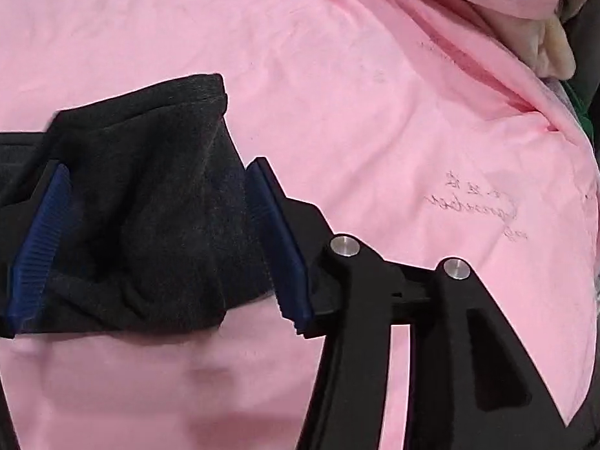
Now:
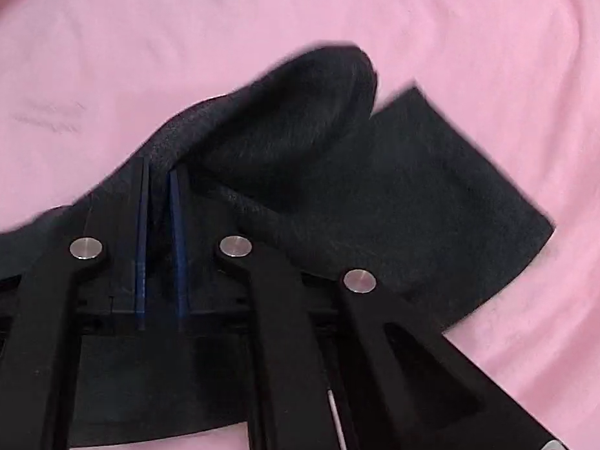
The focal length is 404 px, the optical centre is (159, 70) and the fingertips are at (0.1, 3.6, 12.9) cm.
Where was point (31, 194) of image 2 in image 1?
out of view
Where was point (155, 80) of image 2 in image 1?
[21, 51]
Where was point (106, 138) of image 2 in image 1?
out of view
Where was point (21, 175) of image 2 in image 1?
out of view
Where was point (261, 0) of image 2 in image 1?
[135, 19]
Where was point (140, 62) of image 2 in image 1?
[18, 34]
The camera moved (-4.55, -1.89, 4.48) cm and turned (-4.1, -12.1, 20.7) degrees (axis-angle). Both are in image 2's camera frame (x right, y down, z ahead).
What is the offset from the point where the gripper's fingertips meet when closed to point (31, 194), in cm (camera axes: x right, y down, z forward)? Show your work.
In image 1: out of view, so can't triangulate
Estimated depth ≈ 28.3 cm
Right of the camera ≈ -9.6 cm
Down from the camera ≈ 9.3 cm
From the fingertips = (right, down, depth) - fingertips = (-9.6, 9.3, 28.3) - (0.1, 3.6, 12.9) = (-9.7, 5.7, 15.4) cm
Would the fingertips close on that exact spot? no
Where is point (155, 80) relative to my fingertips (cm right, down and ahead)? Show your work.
In image 1: (21, 51)
Lens distortion: too large to triangulate
Estimated depth ≈ 29.4 cm
Right of the camera = (x - centre x) · depth / focal length = (155 - 159) · 29.4 / 404 = -0.3 cm
Down from the camera = (y - centre y) · depth / focal length = (80 - 70) · 29.4 / 404 = 0.7 cm
From the fingertips = (right, down, depth) - fingertips = (-0.3, 0.7, 29.4) - (0.1, 3.6, 12.9) = (-0.4, -2.9, 16.5) cm
Would the fingertips close on that exact spot? no
